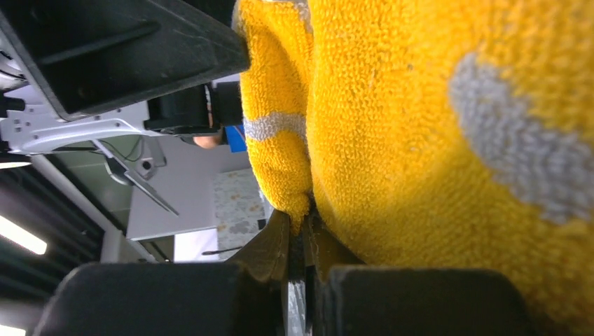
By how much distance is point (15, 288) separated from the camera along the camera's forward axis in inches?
112.09

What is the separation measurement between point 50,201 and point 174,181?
5.536 ft

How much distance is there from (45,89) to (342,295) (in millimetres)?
147

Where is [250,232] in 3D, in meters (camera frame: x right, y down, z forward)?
(-0.367, 0.452, 2.259)

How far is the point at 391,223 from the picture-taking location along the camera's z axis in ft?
0.30

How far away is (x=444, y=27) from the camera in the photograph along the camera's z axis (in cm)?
6.6

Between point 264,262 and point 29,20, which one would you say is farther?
point 29,20

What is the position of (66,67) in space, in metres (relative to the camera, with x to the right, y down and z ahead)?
(-0.096, -0.043, 0.124)

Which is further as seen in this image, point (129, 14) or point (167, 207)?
point (167, 207)

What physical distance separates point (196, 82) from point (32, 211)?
3870mm

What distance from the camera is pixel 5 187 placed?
2.72 meters

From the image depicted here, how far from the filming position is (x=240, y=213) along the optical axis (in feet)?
7.67

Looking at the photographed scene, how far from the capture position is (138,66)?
124 millimetres

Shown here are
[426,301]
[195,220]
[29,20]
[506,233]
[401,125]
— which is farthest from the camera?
[195,220]

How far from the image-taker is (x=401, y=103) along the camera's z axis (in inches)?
3.22

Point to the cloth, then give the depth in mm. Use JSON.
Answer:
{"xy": [286, 171], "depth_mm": 124}

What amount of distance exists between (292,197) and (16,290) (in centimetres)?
398.9

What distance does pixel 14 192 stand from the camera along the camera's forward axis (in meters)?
2.79
